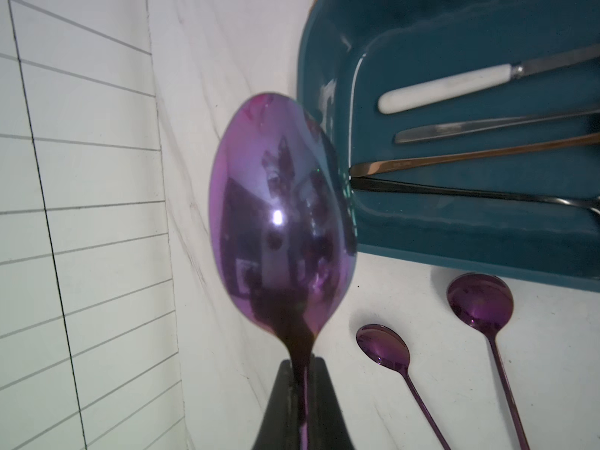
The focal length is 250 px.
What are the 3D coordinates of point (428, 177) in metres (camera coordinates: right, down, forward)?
(0.097, -0.033, 0.191)

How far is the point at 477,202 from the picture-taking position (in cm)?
17.8

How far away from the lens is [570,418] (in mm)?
173

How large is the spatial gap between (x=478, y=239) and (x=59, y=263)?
17.81 inches

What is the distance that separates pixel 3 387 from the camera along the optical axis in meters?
0.288

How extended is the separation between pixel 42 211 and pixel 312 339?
384mm

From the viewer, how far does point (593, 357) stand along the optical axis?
6.37 inches

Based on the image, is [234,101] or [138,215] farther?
[138,215]

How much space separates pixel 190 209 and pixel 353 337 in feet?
0.856

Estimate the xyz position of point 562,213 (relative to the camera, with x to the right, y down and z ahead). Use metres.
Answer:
(0.162, -0.006, 0.157)

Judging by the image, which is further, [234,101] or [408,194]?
[234,101]

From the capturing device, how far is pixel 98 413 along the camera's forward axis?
0.370m

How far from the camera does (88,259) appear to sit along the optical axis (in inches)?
13.45

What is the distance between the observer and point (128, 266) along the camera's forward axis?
38.2cm

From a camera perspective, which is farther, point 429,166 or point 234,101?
point 234,101

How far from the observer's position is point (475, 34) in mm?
163

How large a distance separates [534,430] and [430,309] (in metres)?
0.102
